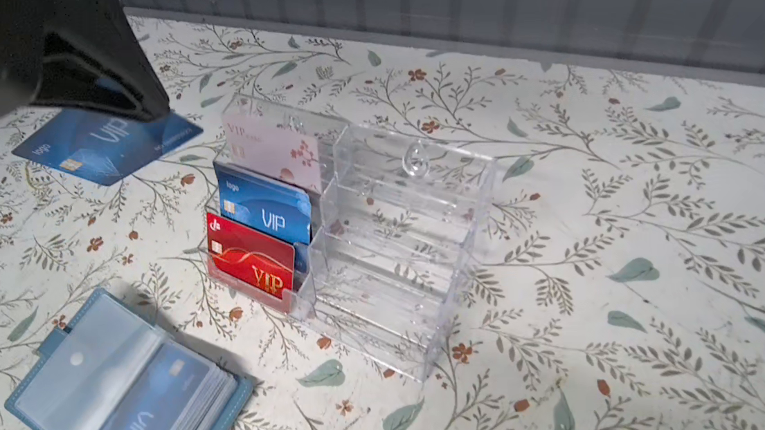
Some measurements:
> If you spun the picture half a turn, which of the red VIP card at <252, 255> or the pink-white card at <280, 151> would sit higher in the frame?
The red VIP card
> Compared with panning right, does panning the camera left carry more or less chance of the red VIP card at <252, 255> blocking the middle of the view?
More
